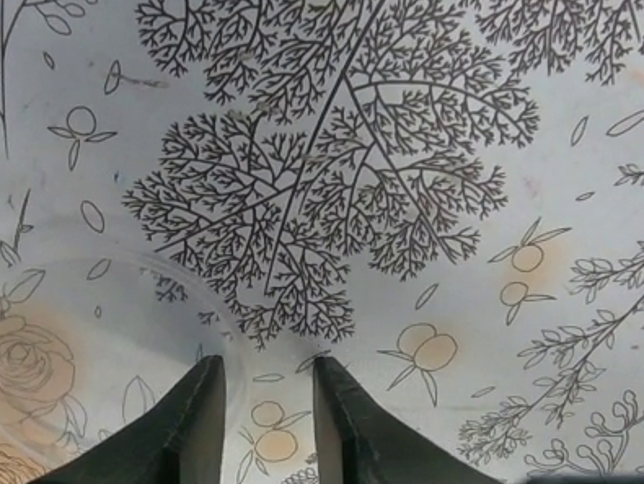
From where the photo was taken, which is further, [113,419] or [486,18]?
[113,419]

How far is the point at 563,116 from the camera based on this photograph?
130mm

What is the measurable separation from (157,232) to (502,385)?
0.091 m

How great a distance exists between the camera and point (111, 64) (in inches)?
4.70

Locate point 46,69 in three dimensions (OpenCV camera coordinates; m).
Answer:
(-0.052, -0.032, 0.119)

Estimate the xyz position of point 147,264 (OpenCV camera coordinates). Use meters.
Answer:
(-0.038, 0.005, 0.137)

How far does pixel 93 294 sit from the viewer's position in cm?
14.0

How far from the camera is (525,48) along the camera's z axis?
0.124 metres

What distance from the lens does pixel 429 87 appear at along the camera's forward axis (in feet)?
0.411

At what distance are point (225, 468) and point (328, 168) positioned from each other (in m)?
0.086

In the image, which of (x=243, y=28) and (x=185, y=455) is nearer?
(x=185, y=455)

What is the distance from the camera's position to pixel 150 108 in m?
0.123

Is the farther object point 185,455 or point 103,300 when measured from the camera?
point 103,300

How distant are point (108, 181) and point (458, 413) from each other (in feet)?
0.331

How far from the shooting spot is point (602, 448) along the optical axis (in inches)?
6.65

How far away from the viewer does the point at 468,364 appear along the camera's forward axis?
0.154 meters

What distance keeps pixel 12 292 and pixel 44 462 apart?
52 millimetres
